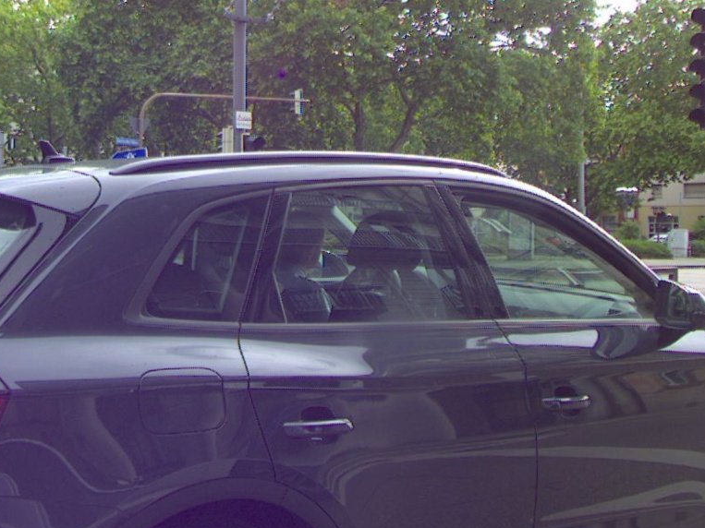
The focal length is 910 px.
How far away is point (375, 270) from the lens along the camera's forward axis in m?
3.07

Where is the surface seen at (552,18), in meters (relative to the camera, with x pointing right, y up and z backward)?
(9.26, 11.35, -46.06)

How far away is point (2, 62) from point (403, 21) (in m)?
28.3

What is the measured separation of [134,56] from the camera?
4311 centimetres

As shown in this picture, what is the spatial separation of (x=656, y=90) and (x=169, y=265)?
82885 millimetres

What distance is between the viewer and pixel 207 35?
1696 inches

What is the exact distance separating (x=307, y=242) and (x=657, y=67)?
8073cm

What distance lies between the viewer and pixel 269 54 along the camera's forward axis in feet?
121

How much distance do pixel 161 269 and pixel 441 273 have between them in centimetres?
84

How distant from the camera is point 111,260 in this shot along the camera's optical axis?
84.2 inches

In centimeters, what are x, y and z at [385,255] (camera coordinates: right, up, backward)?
(10, 3, -300)

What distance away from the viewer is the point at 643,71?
81.1m

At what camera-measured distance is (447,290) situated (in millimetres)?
2857

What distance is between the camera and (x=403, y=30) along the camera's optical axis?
3749 centimetres

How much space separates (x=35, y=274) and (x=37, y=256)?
6 cm

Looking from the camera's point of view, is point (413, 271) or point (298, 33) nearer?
point (413, 271)

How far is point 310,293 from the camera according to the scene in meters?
3.64

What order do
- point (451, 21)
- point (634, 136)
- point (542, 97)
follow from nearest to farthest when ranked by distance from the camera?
point (451, 21), point (542, 97), point (634, 136)

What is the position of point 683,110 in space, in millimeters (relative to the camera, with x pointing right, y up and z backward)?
(3581, 1669, -11098)

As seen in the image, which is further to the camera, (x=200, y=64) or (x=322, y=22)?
(x=200, y=64)

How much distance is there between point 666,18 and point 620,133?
9.95m

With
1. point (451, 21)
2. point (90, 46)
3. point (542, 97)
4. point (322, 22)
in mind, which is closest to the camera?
point (322, 22)

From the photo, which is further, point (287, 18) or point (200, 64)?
point (200, 64)
